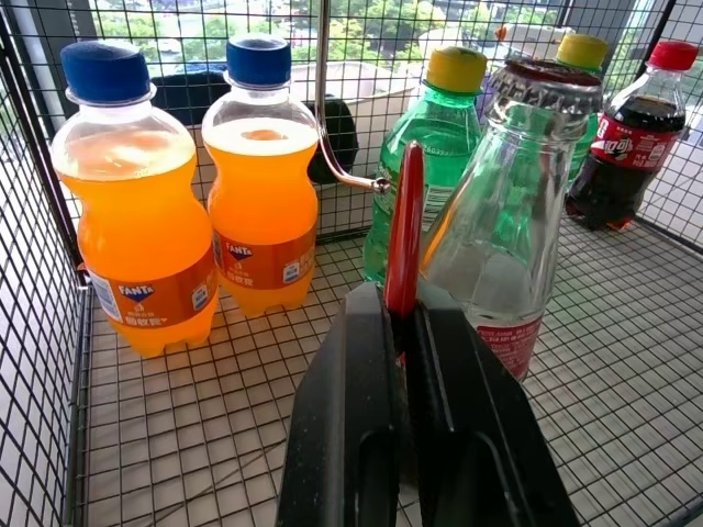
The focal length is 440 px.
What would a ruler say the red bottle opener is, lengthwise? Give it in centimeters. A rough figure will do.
roughly 3 centimetres

